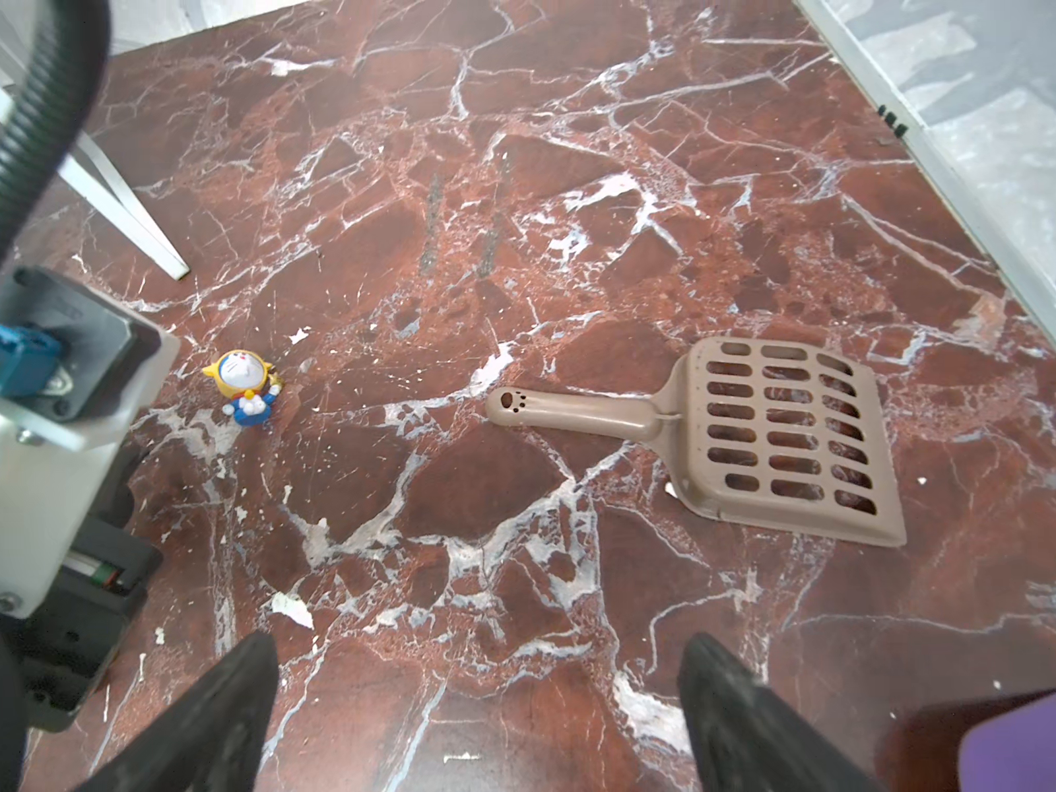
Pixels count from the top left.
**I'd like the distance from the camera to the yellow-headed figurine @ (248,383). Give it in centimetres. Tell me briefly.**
26.6 centimetres or so.

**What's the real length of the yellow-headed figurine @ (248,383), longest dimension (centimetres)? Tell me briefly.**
Estimated 4.3 centimetres.

